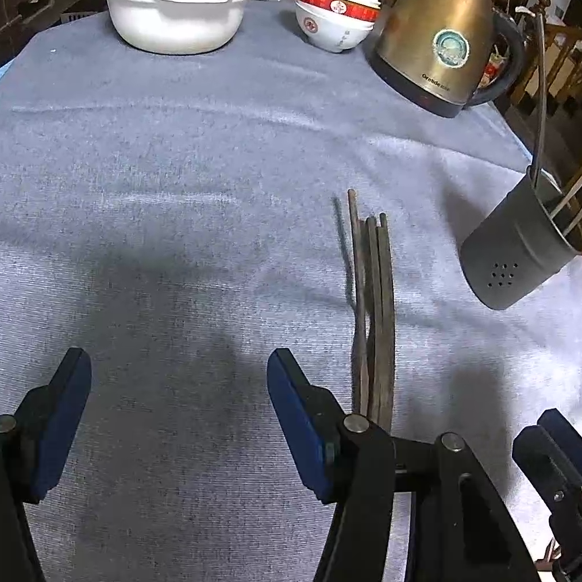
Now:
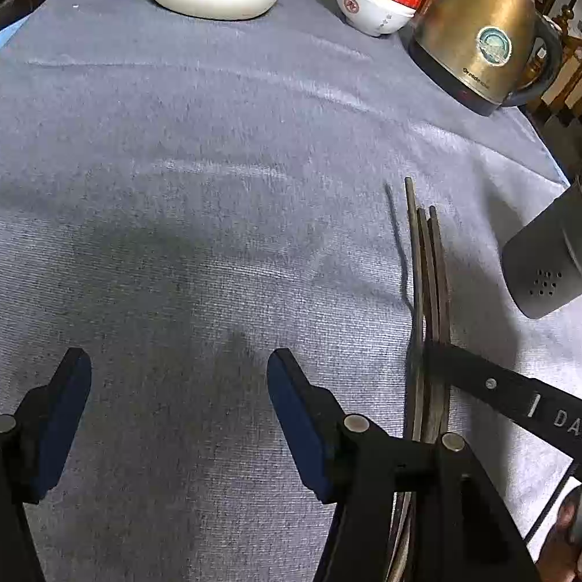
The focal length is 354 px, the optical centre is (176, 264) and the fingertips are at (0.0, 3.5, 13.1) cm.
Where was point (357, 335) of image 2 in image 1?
[300, 336]
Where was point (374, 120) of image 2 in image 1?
[327, 138]
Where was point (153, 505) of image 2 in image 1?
[147, 504]
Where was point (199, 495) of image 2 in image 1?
[189, 494]
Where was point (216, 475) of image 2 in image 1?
[204, 475]
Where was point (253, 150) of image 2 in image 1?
[206, 179]
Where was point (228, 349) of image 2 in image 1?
[183, 352]
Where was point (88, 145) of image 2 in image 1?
[64, 184]
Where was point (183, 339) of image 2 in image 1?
[143, 346]
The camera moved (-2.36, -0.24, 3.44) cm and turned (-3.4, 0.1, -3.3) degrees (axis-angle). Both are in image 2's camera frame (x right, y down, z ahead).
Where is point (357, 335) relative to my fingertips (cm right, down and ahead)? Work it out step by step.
Same point in image 1: (300, 336)
Lens distortion: too large to triangulate
Estimated depth ≈ 16.5 cm
Right of the camera ≈ 9.5 cm
Down from the camera ≈ 3.7 cm
Offset = (right, down, depth) − fingertips = (9.5, 3.7, 16.5) − (0.0, 3.5, 13.1) = (9.5, 0.2, 3.4) cm
Between the fingers? no
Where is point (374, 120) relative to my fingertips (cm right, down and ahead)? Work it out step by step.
Same point in image 1: (327, 138)
Lens distortion: too large to triangulate
Estimated depth ≈ 24.9 cm
Right of the camera ≈ 17.0 cm
Down from the camera ≈ -12.3 cm
Offset = (right, down, depth) − fingertips = (17.0, -12.3, 24.9) − (0.0, 3.5, 13.1) = (17.0, -15.8, 11.8) cm
Between the fingers? no
